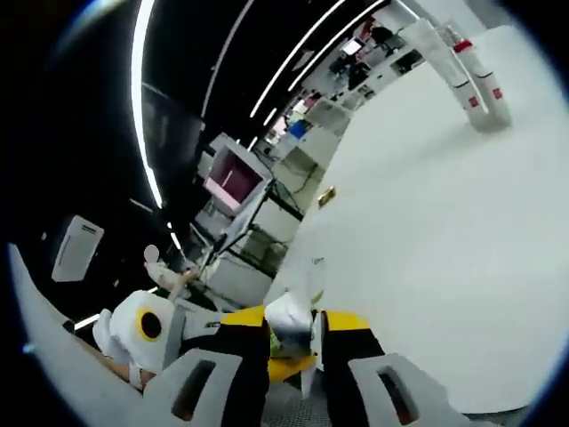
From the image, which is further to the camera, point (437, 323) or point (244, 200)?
point (244, 200)

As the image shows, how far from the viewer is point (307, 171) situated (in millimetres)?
3743

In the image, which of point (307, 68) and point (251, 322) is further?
point (307, 68)

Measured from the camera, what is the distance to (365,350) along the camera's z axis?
0.06 meters

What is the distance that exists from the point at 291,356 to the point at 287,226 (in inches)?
77.06

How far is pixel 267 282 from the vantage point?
1722 millimetres

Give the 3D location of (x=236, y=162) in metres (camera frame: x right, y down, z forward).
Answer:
(-0.229, -0.230, 0.661)

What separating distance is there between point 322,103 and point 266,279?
1798 millimetres

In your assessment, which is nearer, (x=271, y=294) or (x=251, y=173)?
(x=271, y=294)

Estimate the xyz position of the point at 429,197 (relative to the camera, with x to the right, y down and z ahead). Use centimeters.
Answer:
(18.0, -3.4, 20.7)

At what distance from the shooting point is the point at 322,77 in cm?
411.5

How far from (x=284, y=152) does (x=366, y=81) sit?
1.93 metres

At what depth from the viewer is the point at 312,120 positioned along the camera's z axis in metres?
1.85

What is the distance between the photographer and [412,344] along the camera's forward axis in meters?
0.12

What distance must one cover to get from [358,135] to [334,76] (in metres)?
5.06

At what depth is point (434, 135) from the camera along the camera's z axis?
0.25 m

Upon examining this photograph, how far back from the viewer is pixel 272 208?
79.16 inches

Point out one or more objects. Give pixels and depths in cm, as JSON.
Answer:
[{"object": "tube", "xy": [290, 318], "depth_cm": 8.2}]
